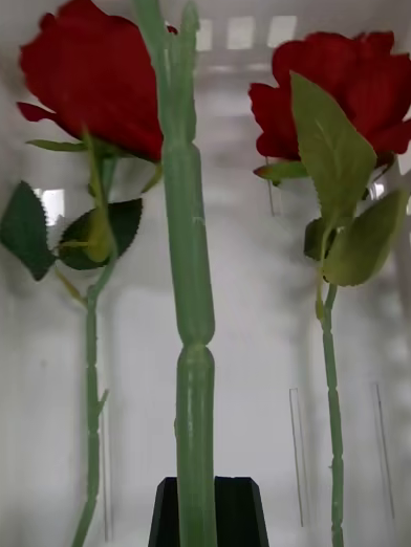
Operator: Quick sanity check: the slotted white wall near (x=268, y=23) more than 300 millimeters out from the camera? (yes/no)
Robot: No
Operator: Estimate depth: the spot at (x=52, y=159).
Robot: 260 millimeters
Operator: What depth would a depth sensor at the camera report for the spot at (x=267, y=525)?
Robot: 213 millimeters
